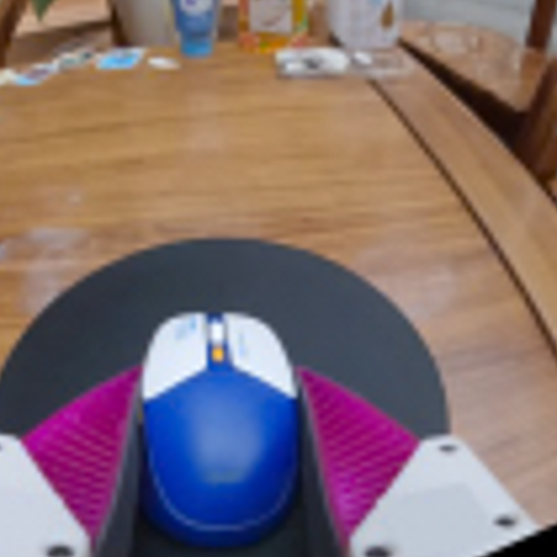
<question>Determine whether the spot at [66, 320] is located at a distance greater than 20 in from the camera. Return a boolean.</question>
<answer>False</answer>
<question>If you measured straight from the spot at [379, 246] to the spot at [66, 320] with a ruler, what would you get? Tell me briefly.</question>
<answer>About 7.3 in, straight-line.</answer>
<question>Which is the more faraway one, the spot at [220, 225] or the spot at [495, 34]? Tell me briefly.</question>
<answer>The spot at [495, 34] sits farther back.</answer>
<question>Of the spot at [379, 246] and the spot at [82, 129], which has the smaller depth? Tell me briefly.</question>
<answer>The spot at [379, 246], it seems.</answer>
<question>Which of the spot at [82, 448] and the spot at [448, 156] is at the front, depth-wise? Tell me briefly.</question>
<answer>Should be the spot at [82, 448].</answer>
